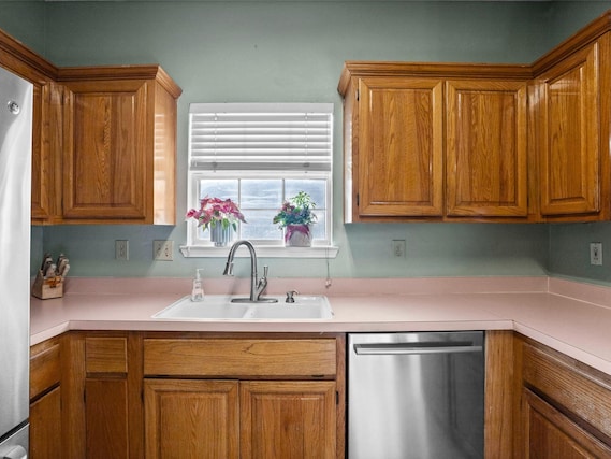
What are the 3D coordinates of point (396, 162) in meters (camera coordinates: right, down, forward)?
(0.45, -0.33, 1.87)

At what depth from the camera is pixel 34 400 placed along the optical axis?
54.1 inches

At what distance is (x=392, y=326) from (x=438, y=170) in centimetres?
81

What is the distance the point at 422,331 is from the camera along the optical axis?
155 cm

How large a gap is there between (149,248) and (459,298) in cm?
177

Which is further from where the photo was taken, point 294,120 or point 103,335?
point 294,120

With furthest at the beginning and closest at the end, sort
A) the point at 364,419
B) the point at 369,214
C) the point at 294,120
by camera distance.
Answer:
the point at 294,120 > the point at 369,214 > the point at 364,419

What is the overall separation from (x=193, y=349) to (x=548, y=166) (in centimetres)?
181

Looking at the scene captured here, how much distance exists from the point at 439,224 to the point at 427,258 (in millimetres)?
214

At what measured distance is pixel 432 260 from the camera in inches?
87.6

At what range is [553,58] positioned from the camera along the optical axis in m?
1.76

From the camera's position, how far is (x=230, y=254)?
195cm

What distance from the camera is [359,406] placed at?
60.3 inches

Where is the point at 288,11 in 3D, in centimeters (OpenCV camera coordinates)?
(-10, -128, 223)

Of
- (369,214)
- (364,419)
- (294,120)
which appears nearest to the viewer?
(364,419)

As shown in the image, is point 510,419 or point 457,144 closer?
point 510,419

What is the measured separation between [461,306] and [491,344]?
0.96ft

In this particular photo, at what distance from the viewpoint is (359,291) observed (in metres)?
2.18

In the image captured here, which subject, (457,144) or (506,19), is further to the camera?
(506,19)

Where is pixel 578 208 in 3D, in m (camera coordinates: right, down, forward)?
(1.16, -0.09, 1.63)

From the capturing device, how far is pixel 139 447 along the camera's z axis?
154 cm

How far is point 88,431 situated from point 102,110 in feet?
4.84

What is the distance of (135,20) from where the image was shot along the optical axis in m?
2.24
